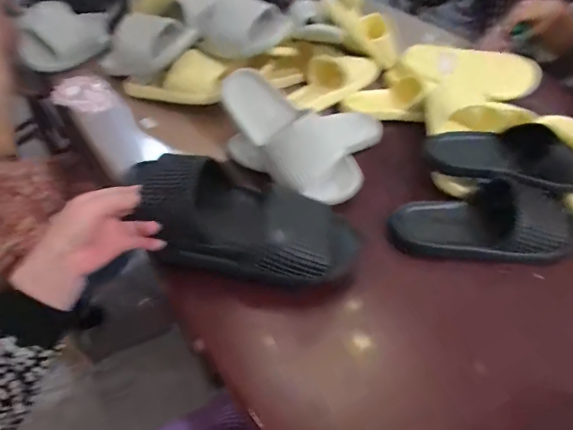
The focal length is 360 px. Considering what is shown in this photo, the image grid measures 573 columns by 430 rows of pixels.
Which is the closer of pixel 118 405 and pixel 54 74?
pixel 54 74

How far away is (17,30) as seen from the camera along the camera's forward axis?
0.718m

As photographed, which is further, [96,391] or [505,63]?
[96,391]

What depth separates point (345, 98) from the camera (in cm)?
73.0

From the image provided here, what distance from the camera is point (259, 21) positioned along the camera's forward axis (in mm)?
646

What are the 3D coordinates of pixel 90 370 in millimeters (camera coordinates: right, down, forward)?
(-617, 491, 1145)

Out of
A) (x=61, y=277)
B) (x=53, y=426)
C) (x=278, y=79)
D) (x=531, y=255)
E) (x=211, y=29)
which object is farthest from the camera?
(x=53, y=426)

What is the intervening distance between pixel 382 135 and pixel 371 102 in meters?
0.109

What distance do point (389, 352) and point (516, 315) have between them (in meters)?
0.185

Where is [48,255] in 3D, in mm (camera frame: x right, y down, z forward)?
(-236, 40, 361)

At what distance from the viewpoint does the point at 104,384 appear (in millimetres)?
1126

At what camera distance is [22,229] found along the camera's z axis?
0.777m

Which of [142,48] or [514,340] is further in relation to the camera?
[142,48]

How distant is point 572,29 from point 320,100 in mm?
697

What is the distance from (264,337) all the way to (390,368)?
0.190 meters

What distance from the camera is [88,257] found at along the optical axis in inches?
14.91

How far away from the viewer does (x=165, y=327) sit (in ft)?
3.976

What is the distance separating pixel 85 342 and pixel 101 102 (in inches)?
32.67

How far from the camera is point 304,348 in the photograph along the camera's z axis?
0.533 metres

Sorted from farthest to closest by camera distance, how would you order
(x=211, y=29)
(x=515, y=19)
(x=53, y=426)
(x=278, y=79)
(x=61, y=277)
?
(x=53, y=426) > (x=515, y=19) > (x=278, y=79) > (x=211, y=29) > (x=61, y=277)

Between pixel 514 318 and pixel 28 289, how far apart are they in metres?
0.598

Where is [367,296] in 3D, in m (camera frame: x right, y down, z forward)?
(0.119, 0.121, 0.537)

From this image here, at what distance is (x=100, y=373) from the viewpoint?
1145 millimetres
